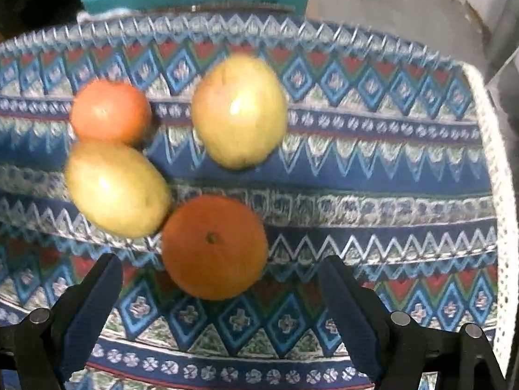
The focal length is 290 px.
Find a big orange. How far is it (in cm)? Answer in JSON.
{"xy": [215, 246], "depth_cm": 15.5}
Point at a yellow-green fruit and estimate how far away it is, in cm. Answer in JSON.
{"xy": [114, 185], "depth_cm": 16.7}
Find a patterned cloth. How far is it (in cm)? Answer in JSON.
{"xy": [246, 389], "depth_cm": 16.0}
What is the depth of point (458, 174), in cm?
19.9
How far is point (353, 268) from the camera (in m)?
0.193
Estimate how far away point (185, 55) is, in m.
0.252
